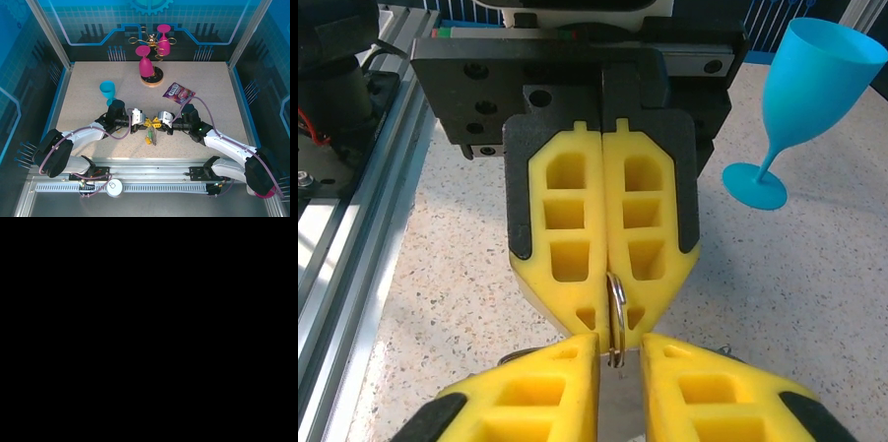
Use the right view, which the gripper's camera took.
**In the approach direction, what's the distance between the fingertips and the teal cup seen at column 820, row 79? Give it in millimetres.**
245 mm

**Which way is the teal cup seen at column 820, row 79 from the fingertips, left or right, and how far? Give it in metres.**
right by 0.16 m

